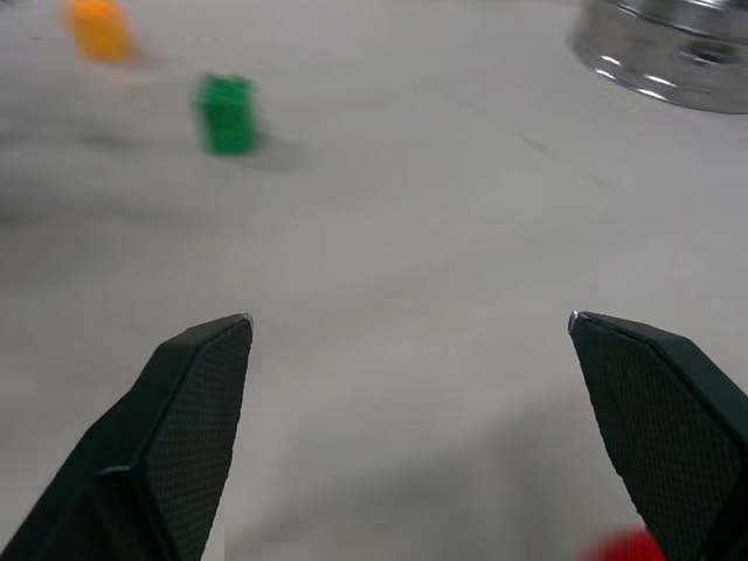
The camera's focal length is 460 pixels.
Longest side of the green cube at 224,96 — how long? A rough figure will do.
Estimated 5 cm.
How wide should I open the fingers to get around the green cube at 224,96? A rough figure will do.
3 cm, roughly.
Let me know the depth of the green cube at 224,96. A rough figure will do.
I'd estimate 28 cm.
